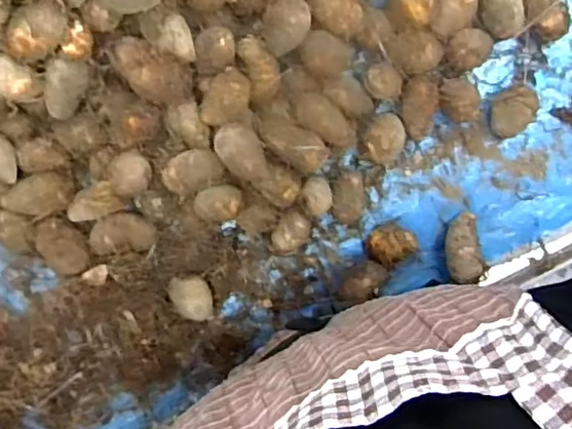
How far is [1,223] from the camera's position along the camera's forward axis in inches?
22.31

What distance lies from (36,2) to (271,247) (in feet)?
0.96

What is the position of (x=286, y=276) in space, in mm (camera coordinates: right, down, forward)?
(2, 60, 601)

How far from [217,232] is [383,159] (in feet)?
0.58

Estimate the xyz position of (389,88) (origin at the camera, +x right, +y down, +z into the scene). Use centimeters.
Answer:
(9.6, -11.5, 53.6)

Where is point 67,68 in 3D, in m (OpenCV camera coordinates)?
(-0.178, -0.122, 0.506)

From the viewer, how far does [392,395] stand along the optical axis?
0.24 metres

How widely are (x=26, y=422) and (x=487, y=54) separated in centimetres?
57.0

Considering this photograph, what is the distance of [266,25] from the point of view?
0.52 m

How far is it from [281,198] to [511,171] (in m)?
0.23

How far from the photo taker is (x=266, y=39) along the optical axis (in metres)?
0.52

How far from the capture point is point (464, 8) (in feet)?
1.75

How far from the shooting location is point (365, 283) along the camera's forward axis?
22.64 inches

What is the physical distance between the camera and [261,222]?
56.3cm

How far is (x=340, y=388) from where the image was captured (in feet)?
0.87

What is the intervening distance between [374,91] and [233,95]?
0.417 feet

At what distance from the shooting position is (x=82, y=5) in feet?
1.60

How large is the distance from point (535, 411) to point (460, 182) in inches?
15.51
